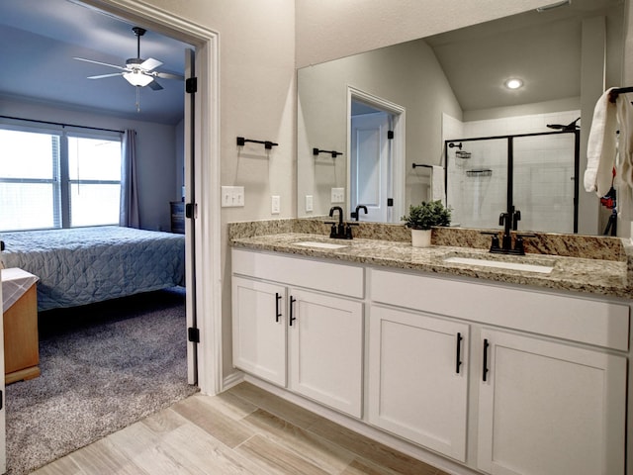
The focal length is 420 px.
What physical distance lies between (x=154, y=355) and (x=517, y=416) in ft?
7.48

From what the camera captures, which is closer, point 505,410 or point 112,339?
point 505,410

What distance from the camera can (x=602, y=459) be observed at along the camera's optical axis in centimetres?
126

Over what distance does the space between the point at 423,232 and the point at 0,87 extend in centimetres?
554

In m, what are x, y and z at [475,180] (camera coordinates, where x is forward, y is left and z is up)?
(2.06, -0.79, 0.28)

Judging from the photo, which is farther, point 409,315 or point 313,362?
point 313,362

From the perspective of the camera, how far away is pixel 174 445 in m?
1.82

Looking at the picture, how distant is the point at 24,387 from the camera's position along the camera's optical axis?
2.37 meters

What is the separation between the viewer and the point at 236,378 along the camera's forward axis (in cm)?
241

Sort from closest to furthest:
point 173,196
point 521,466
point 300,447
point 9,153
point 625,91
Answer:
1. point 625,91
2. point 521,466
3. point 300,447
4. point 9,153
5. point 173,196

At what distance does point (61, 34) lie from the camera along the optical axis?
4352 millimetres

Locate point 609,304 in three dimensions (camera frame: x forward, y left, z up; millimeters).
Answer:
(1219, -860, -196)

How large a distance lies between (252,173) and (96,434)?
1513mm

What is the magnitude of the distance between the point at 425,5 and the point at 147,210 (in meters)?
5.91

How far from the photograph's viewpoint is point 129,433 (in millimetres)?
1905

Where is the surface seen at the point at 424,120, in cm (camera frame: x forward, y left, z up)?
(220, -57, 62)

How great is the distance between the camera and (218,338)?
229 cm

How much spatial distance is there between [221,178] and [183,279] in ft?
7.03

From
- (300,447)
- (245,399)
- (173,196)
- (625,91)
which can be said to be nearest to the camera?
(625,91)

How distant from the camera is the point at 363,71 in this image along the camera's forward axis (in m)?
2.38

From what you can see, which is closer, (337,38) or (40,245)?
(337,38)

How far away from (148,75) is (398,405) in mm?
3903

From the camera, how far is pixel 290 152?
2672 millimetres
